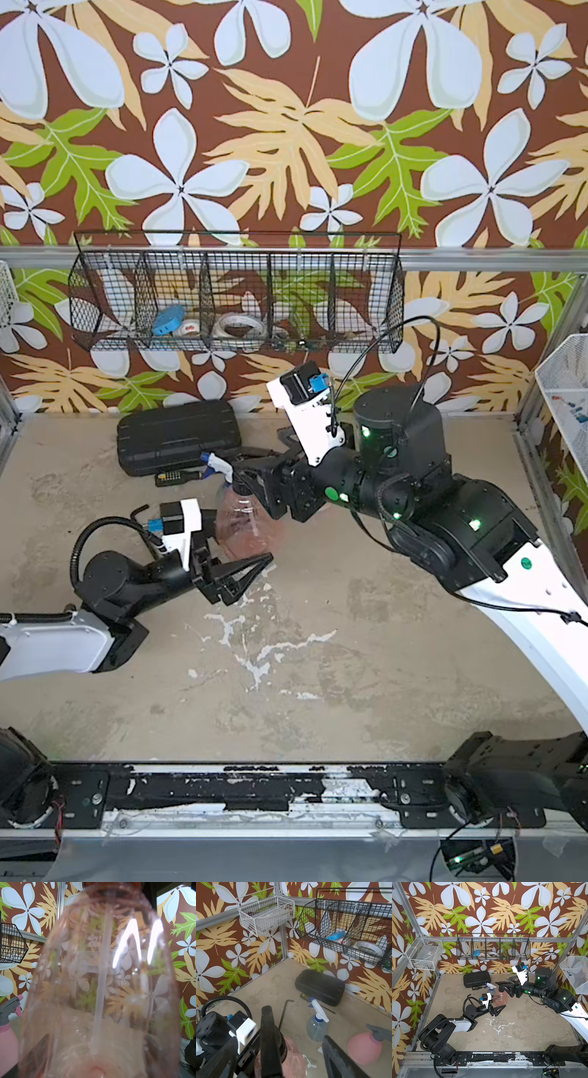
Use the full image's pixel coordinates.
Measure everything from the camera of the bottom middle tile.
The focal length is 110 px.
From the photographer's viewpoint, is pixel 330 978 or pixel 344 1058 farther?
pixel 330 978

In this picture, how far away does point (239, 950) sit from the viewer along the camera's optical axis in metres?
0.643

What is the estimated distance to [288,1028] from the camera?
0.530 m

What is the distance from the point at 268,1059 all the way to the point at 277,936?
0.831 meters

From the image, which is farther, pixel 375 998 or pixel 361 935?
pixel 375 998

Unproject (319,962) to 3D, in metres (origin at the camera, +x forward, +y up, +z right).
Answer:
(0.742, 0.108, 0.159)

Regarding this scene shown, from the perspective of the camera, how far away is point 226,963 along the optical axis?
61.9cm

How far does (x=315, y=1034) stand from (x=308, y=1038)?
6.5 cm

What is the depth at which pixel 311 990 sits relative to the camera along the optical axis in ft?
1.973

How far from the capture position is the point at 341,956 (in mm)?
616

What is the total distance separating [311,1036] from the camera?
18.89 inches

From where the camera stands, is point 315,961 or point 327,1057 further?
point 315,961

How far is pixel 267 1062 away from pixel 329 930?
60.1 centimetres

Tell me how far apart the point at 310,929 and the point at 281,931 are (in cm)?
25.2

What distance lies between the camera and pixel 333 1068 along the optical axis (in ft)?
0.277

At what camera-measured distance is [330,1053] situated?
86mm

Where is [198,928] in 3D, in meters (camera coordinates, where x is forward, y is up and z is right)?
(0.431, 0.213, -0.421)
